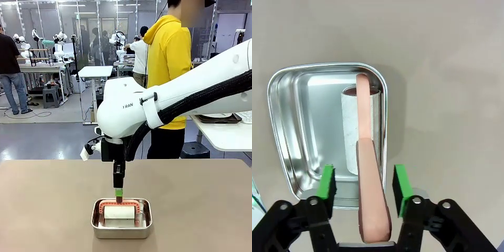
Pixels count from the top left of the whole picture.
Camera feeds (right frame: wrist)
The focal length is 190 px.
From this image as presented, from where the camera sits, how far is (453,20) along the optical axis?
0.654ft

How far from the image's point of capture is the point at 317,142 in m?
0.265

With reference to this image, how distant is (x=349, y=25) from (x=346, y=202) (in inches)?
8.93

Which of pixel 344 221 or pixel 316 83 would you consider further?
pixel 344 221

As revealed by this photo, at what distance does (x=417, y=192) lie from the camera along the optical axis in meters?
0.115

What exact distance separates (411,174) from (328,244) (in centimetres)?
22.4

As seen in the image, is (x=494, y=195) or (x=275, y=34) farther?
(x=494, y=195)

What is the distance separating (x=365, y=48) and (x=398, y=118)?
100 millimetres

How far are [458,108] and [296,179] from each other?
0.798ft

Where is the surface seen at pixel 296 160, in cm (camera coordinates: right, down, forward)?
(-11.3, 4.9, 24.6)

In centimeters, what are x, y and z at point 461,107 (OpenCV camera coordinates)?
(11.3, -2.5, 24.2)

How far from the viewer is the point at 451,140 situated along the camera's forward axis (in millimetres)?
261

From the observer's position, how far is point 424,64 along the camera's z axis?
0.223m

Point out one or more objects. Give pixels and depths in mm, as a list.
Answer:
- roller [350, 131]: 206 mm
- pan [273, 116]: 190 mm
- pink handle [368, 158]: 142 mm

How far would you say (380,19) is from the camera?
20.2 centimetres

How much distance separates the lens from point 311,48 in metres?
0.215

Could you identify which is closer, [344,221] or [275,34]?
[275,34]

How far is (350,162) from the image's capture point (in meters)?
0.225
